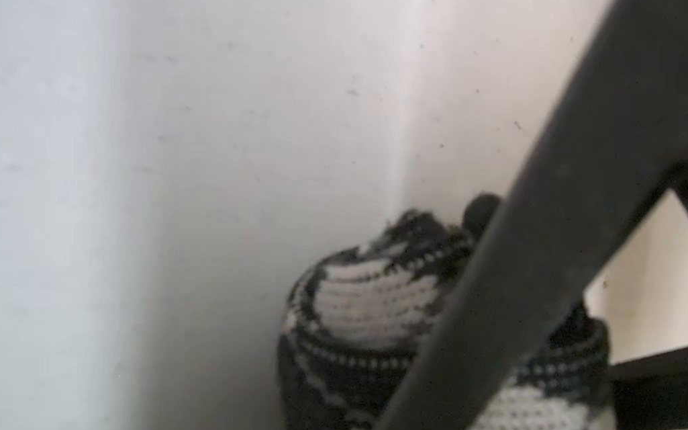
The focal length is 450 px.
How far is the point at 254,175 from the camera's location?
0.296 ft

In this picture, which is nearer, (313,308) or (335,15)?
(313,308)

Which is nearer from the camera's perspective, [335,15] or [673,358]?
[673,358]

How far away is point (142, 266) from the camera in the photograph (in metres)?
0.08

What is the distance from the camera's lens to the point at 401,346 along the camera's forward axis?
6.3 cm

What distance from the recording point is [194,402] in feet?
0.29

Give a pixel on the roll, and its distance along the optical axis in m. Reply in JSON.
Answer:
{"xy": [377, 297], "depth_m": 0.066}

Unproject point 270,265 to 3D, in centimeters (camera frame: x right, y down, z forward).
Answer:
(-1.3, 1.0, 9.4)

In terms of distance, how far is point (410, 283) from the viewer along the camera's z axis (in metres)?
0.06

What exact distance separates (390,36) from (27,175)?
6.5 centimetres

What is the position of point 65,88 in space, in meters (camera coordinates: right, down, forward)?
(-0.037, -0.016, 0.077)

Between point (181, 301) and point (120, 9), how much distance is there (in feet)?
0.14

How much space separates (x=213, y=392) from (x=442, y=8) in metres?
0.09

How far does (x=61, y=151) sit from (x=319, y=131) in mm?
39

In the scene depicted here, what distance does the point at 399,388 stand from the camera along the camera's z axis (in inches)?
2.22

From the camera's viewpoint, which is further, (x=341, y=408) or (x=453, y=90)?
(x=453, y=90)

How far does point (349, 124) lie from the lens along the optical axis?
98mm

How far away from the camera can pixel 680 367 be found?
0.229 feet
